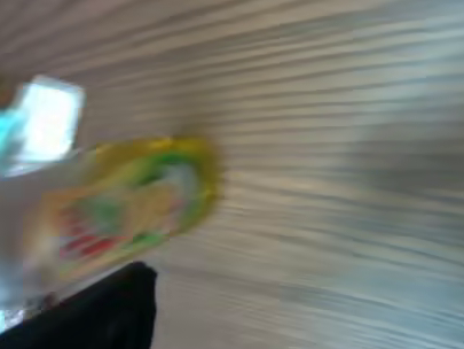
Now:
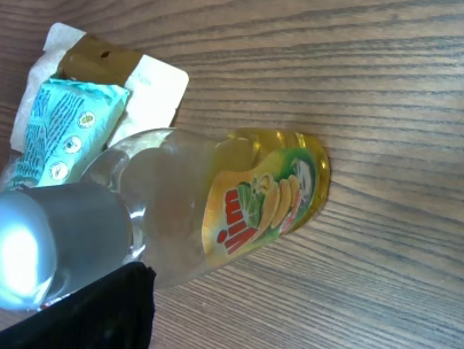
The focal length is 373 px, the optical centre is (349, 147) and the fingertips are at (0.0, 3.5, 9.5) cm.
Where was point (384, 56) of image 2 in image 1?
[243, 51]
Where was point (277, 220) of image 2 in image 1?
[152, 225]
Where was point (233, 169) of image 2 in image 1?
[65, 188]
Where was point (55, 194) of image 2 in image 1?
out of view
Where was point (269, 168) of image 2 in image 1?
[120, 179]
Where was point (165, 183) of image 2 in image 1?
out of view
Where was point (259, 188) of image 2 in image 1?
[107, 200]
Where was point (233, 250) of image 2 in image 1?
[90, 261]
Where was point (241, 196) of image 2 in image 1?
[81, 211]
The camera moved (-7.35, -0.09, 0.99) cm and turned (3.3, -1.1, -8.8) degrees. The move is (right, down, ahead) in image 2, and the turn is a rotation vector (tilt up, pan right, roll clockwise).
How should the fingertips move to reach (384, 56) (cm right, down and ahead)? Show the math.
Match in image 1: (243, 51)
Lens distortion: small
Corrected for the turn = (243, 51) rotated by (-3.3, 1.1, 8.8) degrees = (266, 60)
Disparity in x = 266 - 384 = -118 px
Pixels from centre = 266 - 349 = -83 px
Depth = (focal length * move right - pixels from centre * move ahead) / disparity = (373 * (-7.35) - (-83) * 0.99) / (-118) = (-2741.55 - (-82.17)) / (-118) = -2659.38 / (-118) = 22.5 cm
Right of the camera = (x - centre x) * depth / focal length = (384 - 349) * 22.5 / 373 = 2.1 cm
Down from the camera = (y - centre y) * depth / focal length = (56 - 147) * 22.5 / 373 = -5.5 cm
From the fingertips = (right, down, depth) - fingertips = (2.1, -5.5, 22.5) - (0.0, 3.5, 9.5) = (2.1, -9.0, 13.0) cm
Would the fingertips close on that exact spot? no
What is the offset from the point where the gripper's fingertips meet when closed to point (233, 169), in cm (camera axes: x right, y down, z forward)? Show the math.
Match in image 1: (65, 188)
Lens distortion: small
Corrected for the turn = (65, 188) rotated by (-3.3, 1.1, 8.8) degrees = (70, 166)
Disparity in x = 70 - 233 = -163 px
Pixels from centre = 70 - 349 = -279 px
Depth = (focal length * move right - pixels from centre * move ahead) / disparity = (373 * (-7.35) - (-279) * 0.99) / (-163) = (-2741.55 - (-276.21)) / (-163) = -2465.34 / (-163) = 15.1 cm
Right of the camera = (x - centre x) * depth / focal length = (233 - 349) * 15.1 / 373 = -4.7 cm
Down from the camera = (y - centre y) * depth / focal length = (169 - 147) * 15.1 / 373 = 0.9 cm
From the fingertips = (right, down, depth) - fingertips = (-4.7, 0.9, 15.1) - (0.0, 3.5, 9.5) = (-4.7, -2.6, 5.6) cm
Would the fingertips close on that exact spot? no
